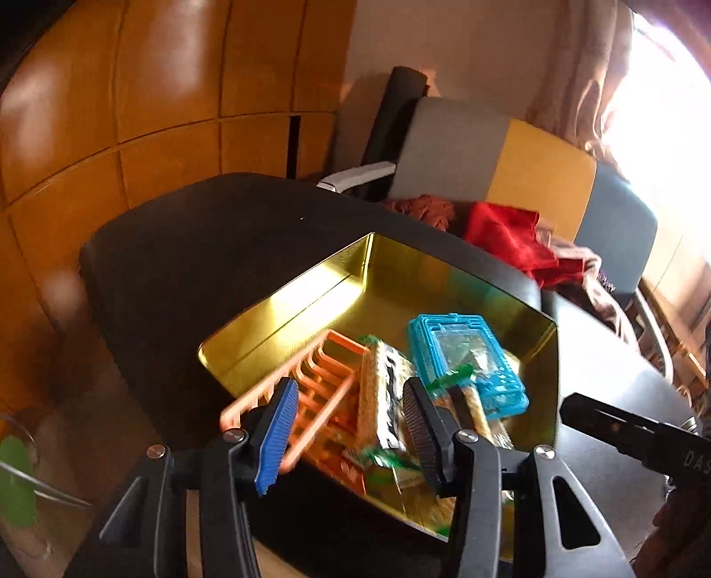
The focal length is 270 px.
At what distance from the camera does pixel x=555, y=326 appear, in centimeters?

Estimated at 25.9cm.

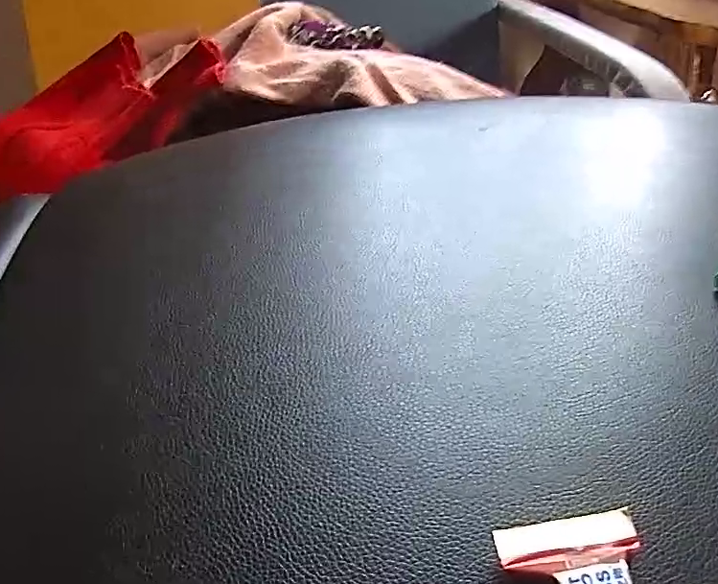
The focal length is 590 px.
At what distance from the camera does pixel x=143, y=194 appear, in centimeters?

Estimated at 38.4cm.

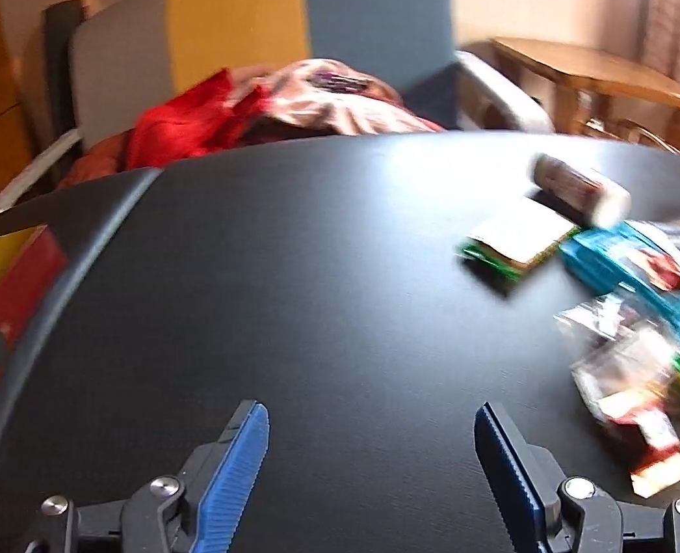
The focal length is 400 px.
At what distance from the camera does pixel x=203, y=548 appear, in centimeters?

Estimated at 6.0cm.

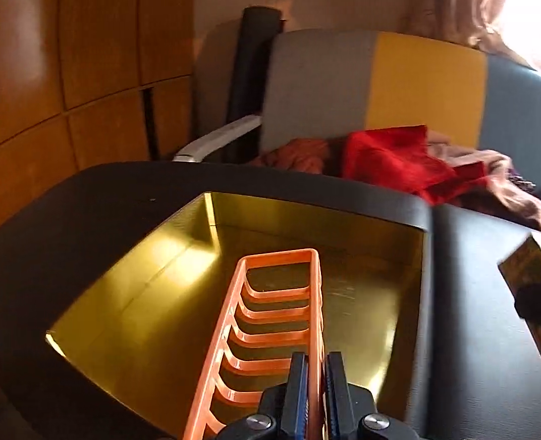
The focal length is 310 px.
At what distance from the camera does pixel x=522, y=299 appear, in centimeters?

Estimated at 11.1cm.

